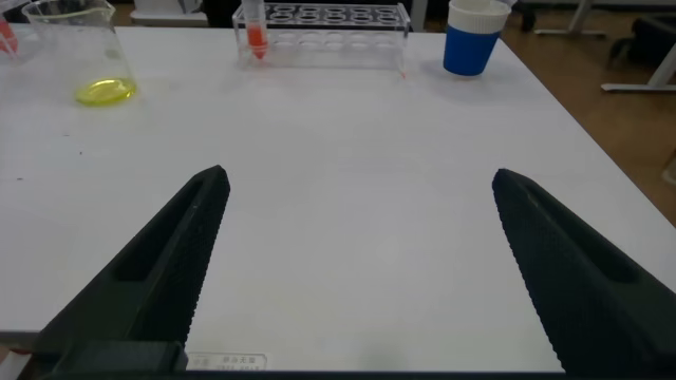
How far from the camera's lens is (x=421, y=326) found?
9.09 inches

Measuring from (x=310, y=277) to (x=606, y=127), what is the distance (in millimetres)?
2060

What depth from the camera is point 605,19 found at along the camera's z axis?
2903 mm

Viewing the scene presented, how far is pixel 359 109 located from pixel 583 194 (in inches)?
10.03

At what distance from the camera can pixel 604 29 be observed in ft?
9.02

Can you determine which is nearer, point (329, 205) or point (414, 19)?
point (329, 205)

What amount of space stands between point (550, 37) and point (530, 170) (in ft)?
9.60

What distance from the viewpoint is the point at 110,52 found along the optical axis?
1.326 ft

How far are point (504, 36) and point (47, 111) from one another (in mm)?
2936

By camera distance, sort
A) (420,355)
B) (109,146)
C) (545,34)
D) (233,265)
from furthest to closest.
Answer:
(545,34) → (109,146) → (233,265) → (420,355)

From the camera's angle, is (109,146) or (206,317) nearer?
(206,317)

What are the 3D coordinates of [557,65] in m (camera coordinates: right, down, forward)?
(1.455, -0.841, 2.228)

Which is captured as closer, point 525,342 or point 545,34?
point 525,342

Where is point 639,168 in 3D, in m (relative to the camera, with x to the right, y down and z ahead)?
(1.335, -0.113, 1.488)

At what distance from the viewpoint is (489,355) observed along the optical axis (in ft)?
0.71

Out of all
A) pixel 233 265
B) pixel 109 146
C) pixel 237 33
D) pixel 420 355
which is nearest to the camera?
pixel 420 355

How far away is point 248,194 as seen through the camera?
0.32 m

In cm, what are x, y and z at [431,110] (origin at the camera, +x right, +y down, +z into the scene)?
(12.0, -10.5, 42.9)

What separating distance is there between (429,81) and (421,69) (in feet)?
0.14

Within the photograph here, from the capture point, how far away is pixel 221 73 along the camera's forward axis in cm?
49.3

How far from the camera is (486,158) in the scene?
1.182ft

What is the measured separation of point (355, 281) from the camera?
0.25 m

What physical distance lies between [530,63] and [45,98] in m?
2.57
